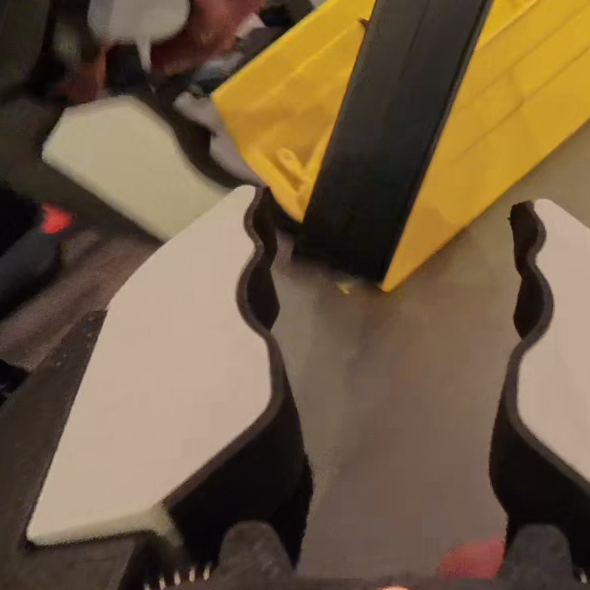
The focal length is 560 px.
i need the depth for the switch located at (x=406, y=80)
A) 219 mm
B) 116 mm
Answer: B
Calculate the distance from the switch located at (x=406, y=80) to pixel (x=204, y=9).
A) 92 mm
B) 180 mm
Answer: A
Guess how far pixel (x=400, y=21) is from the lens.
A) 112 mm
B) 63 mm
Answer: A
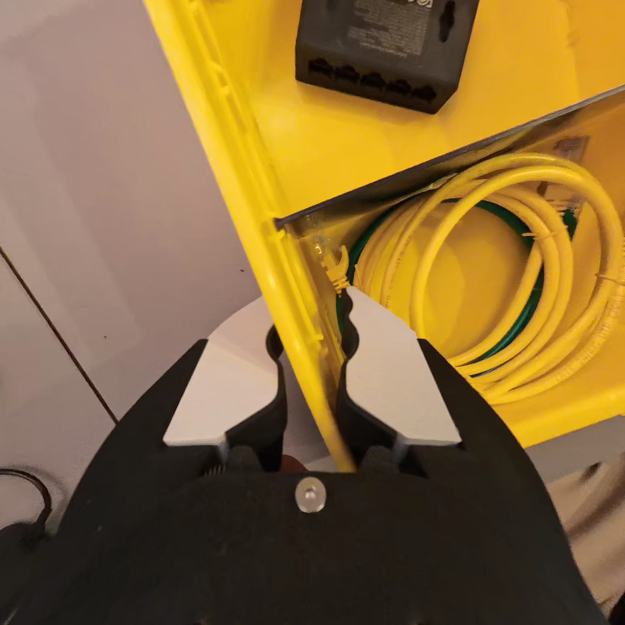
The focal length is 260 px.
i need the depth for the dark divider located at (x=439, y=162)
A) 60 mm
B) 97 mm
C) 255 mm
D) 157 mm
Answer: B
Calculate the distance from the yellow bin located at (x=304, y=152) to the black switch located at (x=382, y=54).
A) 25 mm
B) 37 mm
C) 56 mm
D) 85 mm
Answer: C
Guess how far the black switch located at (x=382, y=54) is from the lens.
A) 36 mm
B) 55 mm
C) 83 mm
D) 126 mm
Answer: D
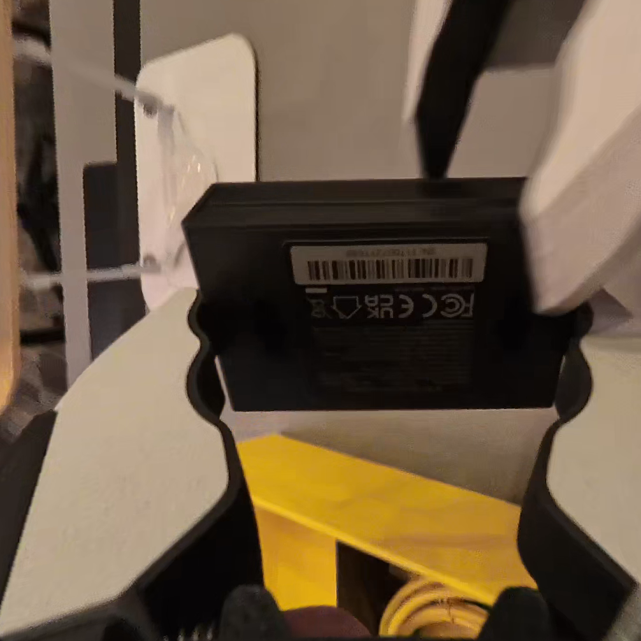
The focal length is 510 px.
i need the depth for the black switch located at (x=387, y=348)
A) 255 mm
B) 1181 mm
C) 118 mm
D) 548 mm
Answer: C
Calculate the distance from pixel (x=553, y=356) to the bin located at (x=373, y=500).
A) 195 mm
B) 590 mm
C) 408 mm
D) 282 mm
Answer: A
Guess how far the bin located at (x=373, y=500) is from the lens.
A) 111 mm
B) 283 mm
C) 177 mm
Answer: B
